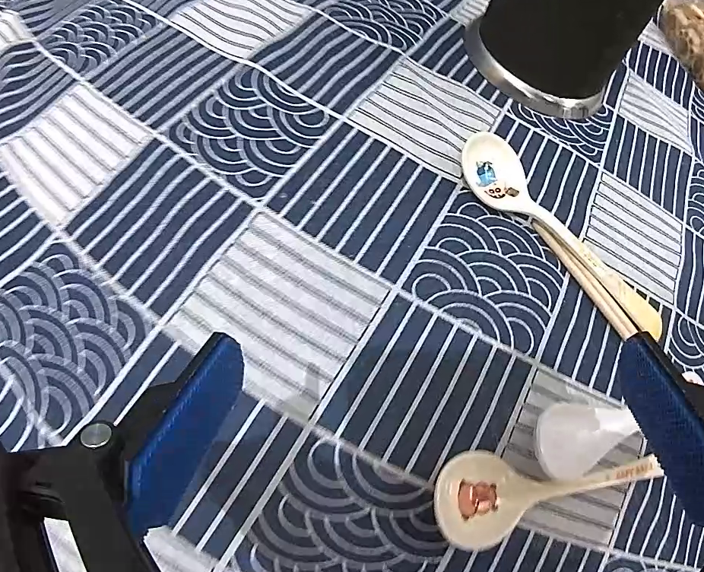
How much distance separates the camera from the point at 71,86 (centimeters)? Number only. 23.1
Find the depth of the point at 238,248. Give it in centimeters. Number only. 21.2
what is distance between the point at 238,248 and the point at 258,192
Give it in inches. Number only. 1.3
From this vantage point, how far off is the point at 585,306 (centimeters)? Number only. 22.5
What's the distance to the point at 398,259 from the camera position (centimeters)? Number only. 22.2
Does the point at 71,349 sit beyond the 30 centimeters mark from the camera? nope
